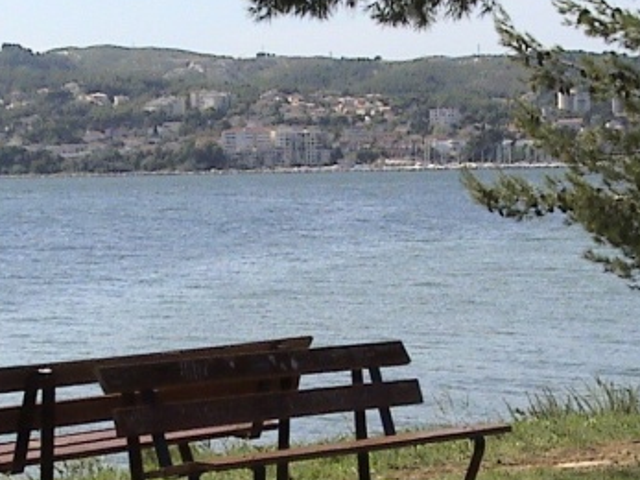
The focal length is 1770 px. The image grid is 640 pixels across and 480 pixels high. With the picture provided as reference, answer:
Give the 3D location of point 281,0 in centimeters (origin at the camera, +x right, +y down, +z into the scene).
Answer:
(-22, -133, 990)

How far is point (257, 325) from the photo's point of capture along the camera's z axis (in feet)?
94.7

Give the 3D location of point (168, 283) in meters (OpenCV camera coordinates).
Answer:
(-3.35, 0.96, 39.21)

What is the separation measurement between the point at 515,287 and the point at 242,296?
570cm

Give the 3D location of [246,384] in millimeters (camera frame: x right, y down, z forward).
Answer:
(-343, 673, 8224)

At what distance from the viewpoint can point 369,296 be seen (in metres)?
34.5

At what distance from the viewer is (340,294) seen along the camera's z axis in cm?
3498

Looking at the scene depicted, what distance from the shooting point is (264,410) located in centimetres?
745

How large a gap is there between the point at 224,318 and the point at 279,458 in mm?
23547

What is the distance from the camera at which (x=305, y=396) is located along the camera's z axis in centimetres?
756

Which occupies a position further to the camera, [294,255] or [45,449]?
[294,255]

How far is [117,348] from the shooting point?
26477 mm

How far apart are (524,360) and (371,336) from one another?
3.51 meters

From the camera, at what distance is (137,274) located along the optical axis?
42.8 metres

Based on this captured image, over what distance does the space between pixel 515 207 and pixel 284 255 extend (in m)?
32.8

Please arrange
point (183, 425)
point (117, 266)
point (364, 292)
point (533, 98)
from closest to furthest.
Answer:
point (183, 425), point (533, 98), point (364, 292), point (117, 266)

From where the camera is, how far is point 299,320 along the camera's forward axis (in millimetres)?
29784

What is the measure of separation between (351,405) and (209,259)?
39.6m

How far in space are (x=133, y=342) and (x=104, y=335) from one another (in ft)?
4.32

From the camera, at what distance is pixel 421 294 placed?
34795mm

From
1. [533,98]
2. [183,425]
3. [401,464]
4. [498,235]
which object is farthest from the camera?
[498,235]

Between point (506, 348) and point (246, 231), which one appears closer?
point (506, 348)

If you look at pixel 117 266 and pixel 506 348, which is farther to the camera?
pixel 117 266
